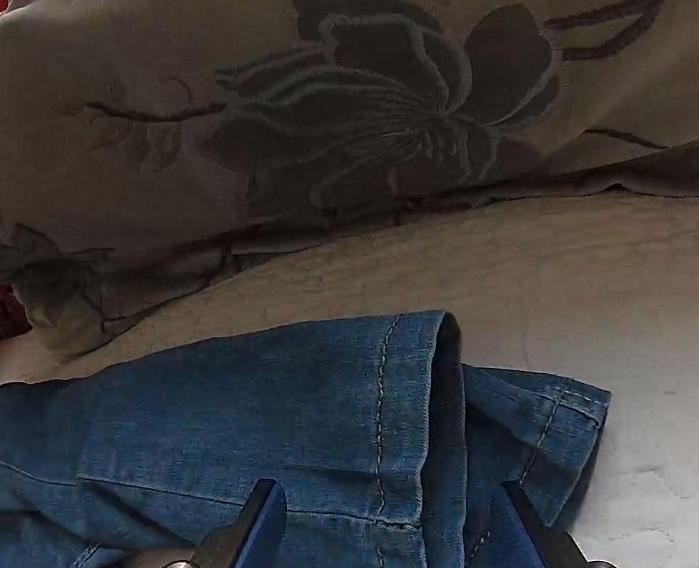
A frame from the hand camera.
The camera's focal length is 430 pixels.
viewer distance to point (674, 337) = 140 mm
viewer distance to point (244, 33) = 133 mm
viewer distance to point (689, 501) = 101 mm
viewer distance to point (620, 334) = 151 mm
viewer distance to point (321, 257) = 245 mm
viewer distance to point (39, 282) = 267 mm
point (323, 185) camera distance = 198 mm
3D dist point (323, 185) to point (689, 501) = 199 mm
